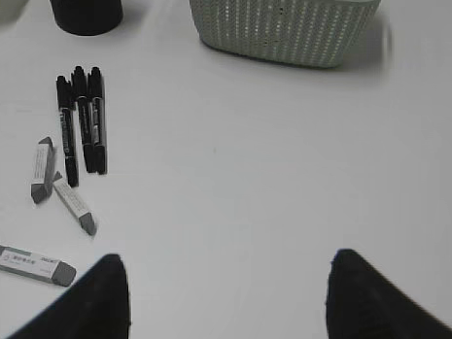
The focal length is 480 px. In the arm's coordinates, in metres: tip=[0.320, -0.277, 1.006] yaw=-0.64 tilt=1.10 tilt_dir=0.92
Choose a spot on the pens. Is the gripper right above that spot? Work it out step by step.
Pens: at (85, 121)
Spot straight below the gripper: below the picture
Error right in the picture ≈ -0.124 m
Error up in the picture ≈ 0.273 m
Picture right, in the arm's axes = (cos(yaw), sin(yaw)) = (cos(-0.64), sin(-0.64)) = (0.802, -0.597)
Picture up, in the arm's axes = (-sin(yaw), cos(yaw)) = (0.597, 0.802)
Move = error right * picture right + error up * picture up = -0.124 * (0.802, -0.597) + 0.273 * (0.597, 0.802) = (0.064, 0.293) m
New position = tip + move = (0.320, -0.277) + (0.064, 0.293) = (0.384, 0.016) m
Length of the move = sqrt(0.064^2 + 0.293^2) = 0.300 m
Lined up (within 0.02 m)? 0.300 >= 0.02, so no
